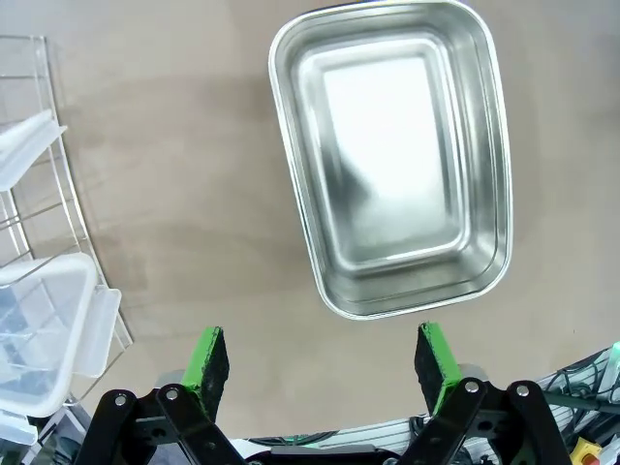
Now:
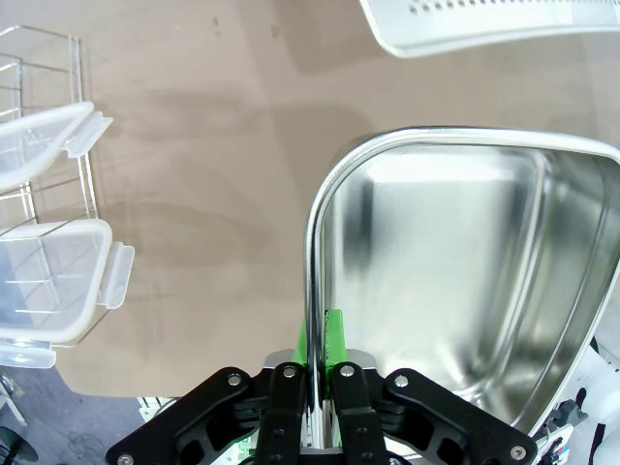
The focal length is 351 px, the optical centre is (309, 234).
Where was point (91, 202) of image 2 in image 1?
[81, 230]
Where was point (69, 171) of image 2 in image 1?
[54, 195]
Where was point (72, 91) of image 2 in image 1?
[40, 99]
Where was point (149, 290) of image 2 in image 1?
[163, 327]
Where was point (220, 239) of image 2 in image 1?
[240, 264]
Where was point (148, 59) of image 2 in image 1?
[120, 43]
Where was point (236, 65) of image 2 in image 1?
[232, 29]
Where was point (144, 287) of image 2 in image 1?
[157, 324]
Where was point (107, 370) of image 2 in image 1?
hidden
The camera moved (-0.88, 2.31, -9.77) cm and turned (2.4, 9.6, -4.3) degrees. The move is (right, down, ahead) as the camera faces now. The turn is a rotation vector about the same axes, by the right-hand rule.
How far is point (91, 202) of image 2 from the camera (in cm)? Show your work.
In image 1: (81, 230)
Lens distortion: too large to triangulate
Estimated depth ≈ 32.6 cm
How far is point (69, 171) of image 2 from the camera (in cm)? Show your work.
In image 1: (54, 195)
Lens distortion: too large to triangulate
Estimated depth ≈ 31.3 cm
